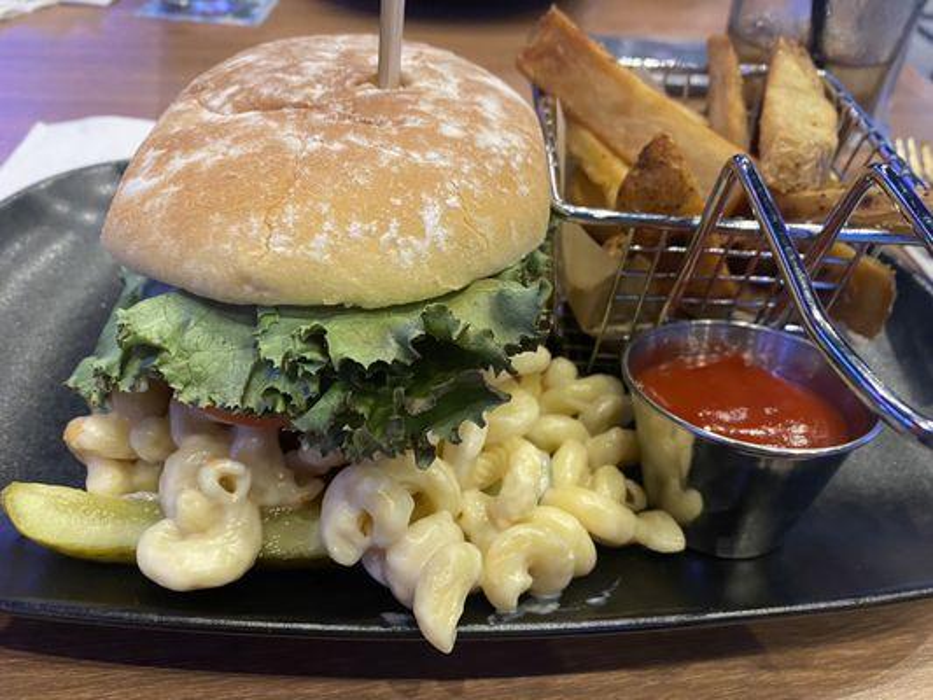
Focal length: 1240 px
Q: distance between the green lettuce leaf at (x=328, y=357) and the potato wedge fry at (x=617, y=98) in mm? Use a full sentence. The distance of the green lettuce leaf at (x=328, y=357) from the potato wedge fry at (x=617, y=98) is about 145 mm.
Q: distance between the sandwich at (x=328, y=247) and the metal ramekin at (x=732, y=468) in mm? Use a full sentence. The distance of the sandwich at (x=328, y=247) from the metal ramekin at (x=732, y=468) is about 113 mm.
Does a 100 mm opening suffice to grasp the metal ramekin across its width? yes
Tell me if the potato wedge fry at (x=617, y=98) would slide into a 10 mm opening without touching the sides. no
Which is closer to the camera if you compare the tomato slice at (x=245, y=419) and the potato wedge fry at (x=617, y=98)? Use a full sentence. In the depth comparison of the tomato slice at (x=245, y=419) and the potato wedge fry at (x=617, y=98), the closer one is the tomato slice.
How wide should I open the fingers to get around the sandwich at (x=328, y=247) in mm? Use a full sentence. From the image, the width of the sandwich at (x=328, y=247) is estimated at 124 mm.
